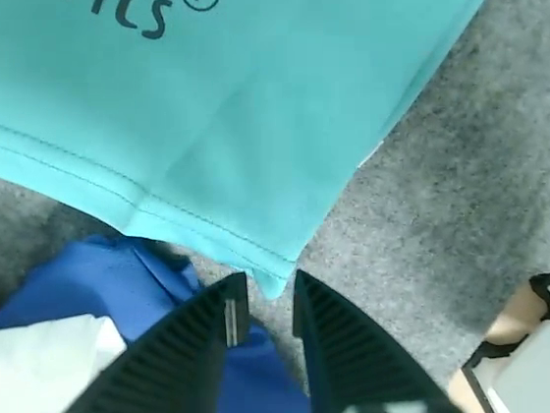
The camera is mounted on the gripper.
In this image, the depth of the blue cloth seen at x=90, y=278 is roughly 15 cm.
In this image, the depth of pixel x=224, y=78 is roughly 14 cm.
In this image, the depth of pixel x=110, y=79 is roughly 14 cm.
In this image, the depth of pixel x=12, y=310 is roughly 15 cm.
